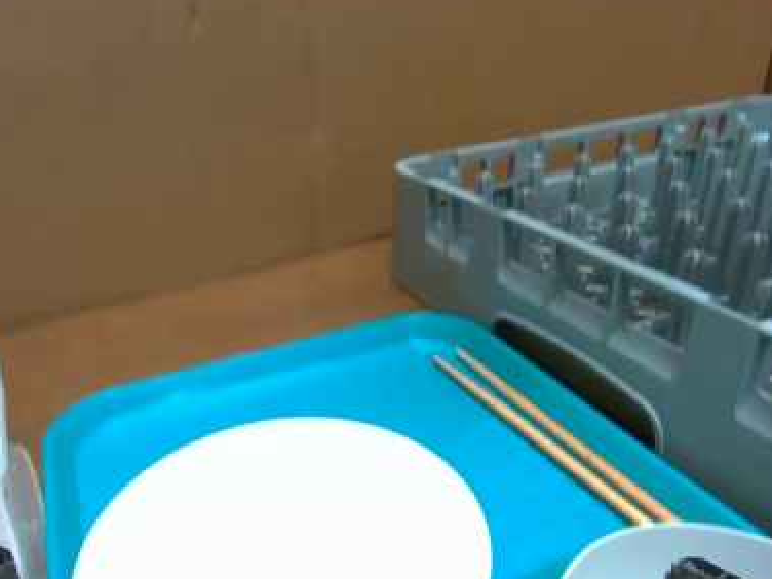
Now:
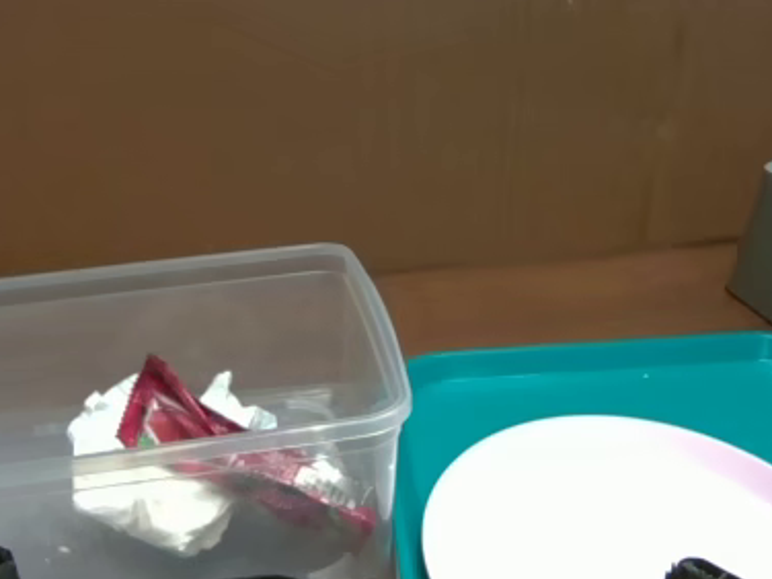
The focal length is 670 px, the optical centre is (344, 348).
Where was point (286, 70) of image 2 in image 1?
out of view
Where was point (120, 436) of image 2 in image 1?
out of view
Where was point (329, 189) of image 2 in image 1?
out of view
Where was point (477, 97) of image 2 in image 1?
[123, 123]
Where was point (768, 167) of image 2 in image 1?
[398, 166]
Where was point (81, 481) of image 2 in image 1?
out of view
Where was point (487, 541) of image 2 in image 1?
[147, 578]
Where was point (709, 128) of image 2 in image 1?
[352, 135]
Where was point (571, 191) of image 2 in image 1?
[241, 206]
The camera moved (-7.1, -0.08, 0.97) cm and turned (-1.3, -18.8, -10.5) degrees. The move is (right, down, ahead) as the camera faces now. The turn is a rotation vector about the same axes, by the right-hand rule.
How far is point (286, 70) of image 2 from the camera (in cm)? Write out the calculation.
Same point in image 1: out of view, so can't triangulate
Depth ~ 53.4 cm
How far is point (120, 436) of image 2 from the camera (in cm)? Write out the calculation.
Same point in image 1: out of view, so can't triangulate
Depth ~ 32.4 cm
